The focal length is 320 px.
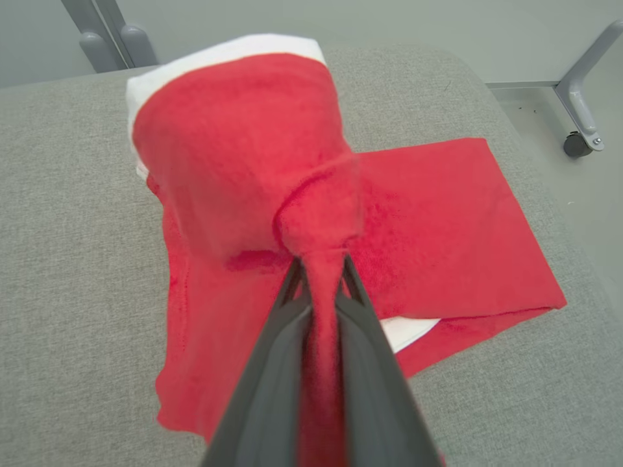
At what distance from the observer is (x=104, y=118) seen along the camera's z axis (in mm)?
277

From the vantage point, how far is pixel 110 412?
0.187 metres

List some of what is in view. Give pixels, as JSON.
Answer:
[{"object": "red garment", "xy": [257, 156]}, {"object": "caster", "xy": [577, 145]}]

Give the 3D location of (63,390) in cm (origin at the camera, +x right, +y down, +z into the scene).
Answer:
(-15.0, 9.6, 18.8)

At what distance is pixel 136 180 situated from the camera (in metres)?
0.248

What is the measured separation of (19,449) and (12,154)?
22.0cm

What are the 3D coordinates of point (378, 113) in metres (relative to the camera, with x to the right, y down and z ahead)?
(0.064, -0.116, 0.307)

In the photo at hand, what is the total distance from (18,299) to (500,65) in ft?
3.002

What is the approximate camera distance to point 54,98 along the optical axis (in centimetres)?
28.8

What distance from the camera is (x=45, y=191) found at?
238 millimetres

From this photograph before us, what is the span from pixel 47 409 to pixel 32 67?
599 millimetres

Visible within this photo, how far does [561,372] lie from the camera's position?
0.223m

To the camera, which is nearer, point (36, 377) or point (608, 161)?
point (36, 377)

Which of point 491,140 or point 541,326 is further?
point 491,140

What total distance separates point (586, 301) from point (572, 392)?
0.070 m

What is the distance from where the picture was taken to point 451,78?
1.138 feet

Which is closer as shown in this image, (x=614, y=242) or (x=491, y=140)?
(x=491, y=140)

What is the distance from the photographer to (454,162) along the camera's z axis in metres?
0.261
